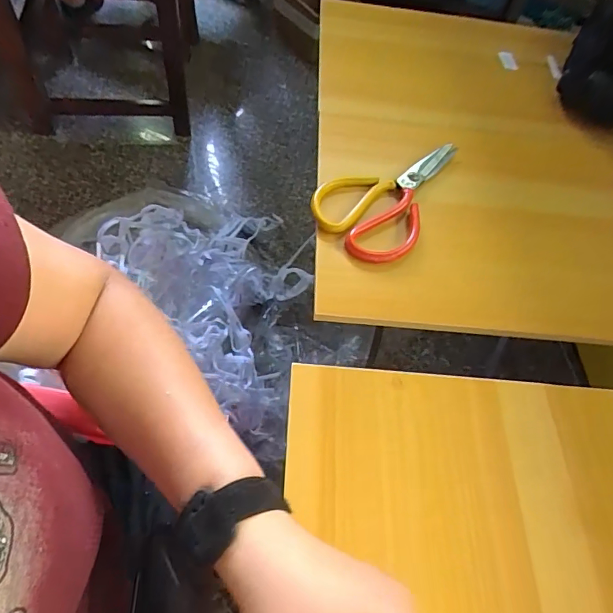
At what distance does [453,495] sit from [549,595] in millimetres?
87

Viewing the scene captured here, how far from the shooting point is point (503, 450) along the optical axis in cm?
37.7

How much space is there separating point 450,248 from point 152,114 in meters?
1.00

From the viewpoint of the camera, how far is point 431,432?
1.248 feet

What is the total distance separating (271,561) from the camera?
0.23 m

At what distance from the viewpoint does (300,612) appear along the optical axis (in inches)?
8.42

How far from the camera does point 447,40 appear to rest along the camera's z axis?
0.65 metres

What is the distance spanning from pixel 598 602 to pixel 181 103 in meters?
1.24

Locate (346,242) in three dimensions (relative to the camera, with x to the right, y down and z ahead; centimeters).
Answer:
(4.0, -6.5, 46.0)

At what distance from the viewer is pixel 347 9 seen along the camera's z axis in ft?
2.22

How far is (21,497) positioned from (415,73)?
2.008 ft

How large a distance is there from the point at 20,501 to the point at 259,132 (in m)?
1.19

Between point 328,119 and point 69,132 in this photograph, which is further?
point 69,132

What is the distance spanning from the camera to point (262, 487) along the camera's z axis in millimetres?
265

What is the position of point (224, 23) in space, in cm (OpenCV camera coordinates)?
(-26.5, -91.8, 147.4)

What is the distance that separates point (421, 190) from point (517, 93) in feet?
0.82

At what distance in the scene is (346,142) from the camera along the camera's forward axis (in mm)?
551

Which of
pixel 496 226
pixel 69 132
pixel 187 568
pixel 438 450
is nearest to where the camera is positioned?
pixel 187 568

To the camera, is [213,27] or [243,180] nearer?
[243,180]

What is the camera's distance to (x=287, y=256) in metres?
1.07

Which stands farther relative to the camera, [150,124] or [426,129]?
[150,124]

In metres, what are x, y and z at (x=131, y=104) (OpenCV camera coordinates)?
(-0.450, -0.518, 1.166)

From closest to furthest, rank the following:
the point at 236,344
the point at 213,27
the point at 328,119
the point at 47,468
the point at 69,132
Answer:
the point at 47,468, the point at 328,119, the point at 236,344, the point at 69,132, the point at 213,27
